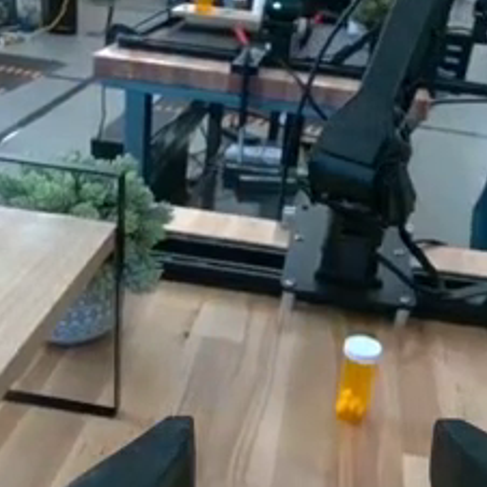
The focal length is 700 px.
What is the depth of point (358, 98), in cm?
58.6
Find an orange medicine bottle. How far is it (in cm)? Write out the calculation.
Position in the image: (360, 345)
Endpoints: (352, 422), (364, 336)
Size in pixels = √((364 − 352)² + (422 − 336)²) = 87 px
Real size ≈ 6.6 cm
Distance = focal length × real size / size in pixels = 700 × 6.6 / 87 = 53.1 cm
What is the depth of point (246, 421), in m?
0.509
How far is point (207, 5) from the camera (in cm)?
215.5
